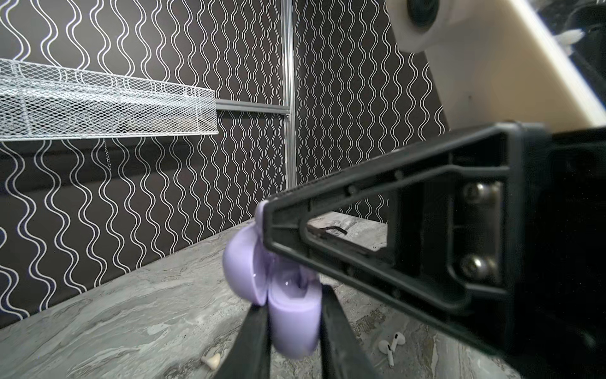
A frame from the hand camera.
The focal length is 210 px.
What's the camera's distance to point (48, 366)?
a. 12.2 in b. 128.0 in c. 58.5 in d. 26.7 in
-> a. 12.2 in
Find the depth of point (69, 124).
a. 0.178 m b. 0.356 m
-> b. 0.356 m
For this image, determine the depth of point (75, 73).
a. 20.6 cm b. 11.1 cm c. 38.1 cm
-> c. 38.1 cm
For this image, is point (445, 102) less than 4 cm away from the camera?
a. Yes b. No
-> b. No
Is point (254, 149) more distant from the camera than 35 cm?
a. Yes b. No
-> a. Yes
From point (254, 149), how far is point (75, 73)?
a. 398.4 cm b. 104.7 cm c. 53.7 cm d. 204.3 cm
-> c. 53.7 cm
